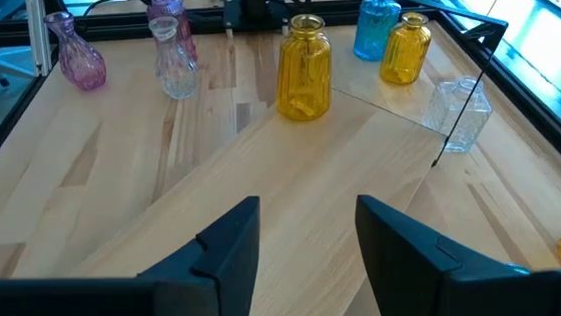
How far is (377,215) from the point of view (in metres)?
0.09

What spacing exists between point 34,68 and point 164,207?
1.423 ft

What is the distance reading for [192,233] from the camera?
0.30 m

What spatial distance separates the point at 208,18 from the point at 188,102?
0.24 meters

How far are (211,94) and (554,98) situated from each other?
2.13 m

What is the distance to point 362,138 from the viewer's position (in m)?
0.37

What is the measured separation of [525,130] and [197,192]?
0.44 m

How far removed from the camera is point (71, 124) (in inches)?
18.06

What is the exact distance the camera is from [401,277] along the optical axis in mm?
76

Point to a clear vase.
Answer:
[470, 124]

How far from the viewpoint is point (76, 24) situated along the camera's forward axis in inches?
24.50

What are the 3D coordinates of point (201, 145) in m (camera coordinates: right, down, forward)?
(-0.103, -0.016, 0.429)

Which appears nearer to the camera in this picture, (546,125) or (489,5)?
(546,125)

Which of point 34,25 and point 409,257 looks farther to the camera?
point 34,25

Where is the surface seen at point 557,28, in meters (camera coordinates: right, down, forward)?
(2.033, -0.950, 2.369)

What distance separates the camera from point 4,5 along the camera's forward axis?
1607 millimetres

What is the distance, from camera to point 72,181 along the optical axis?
0.39 metres

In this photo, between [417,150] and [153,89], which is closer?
[417,150]
